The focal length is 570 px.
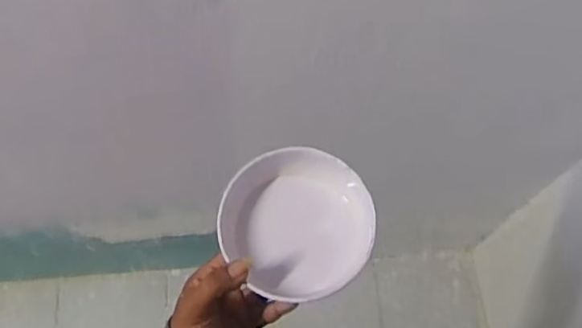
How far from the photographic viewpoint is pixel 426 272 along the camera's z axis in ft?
5.45

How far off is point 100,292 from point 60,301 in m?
0.11

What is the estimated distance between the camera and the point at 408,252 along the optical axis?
65.23 inches

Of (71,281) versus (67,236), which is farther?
(71,281)

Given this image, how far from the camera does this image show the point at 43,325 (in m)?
1.61

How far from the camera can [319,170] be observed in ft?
1.74

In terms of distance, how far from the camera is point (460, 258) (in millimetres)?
1693

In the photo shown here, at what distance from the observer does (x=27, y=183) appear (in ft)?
4.25

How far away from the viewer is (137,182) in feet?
4.45

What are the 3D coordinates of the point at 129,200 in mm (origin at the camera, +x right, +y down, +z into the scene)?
(-387, 88, 1365)

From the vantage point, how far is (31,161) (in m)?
1.27

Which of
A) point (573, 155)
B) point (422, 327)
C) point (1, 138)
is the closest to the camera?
point (573, 155)

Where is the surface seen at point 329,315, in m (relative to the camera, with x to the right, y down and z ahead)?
(0.107, 0.423, 1.586)

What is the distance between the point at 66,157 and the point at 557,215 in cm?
108.7

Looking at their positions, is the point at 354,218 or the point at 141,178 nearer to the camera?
the point at 354,218

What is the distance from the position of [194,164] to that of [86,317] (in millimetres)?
631

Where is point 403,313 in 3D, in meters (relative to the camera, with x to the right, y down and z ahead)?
(0.320, 0.425, 1.608)

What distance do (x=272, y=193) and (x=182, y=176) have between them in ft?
2.80

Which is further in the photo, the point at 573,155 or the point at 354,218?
the point at 573,155

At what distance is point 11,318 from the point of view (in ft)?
5.30

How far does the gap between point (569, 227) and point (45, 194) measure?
1139 mm

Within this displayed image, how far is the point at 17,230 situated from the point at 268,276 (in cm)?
103.8

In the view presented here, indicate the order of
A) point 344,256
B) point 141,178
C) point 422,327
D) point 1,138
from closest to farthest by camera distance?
point 344,256
point 1,138
point 141,178
point 422,327
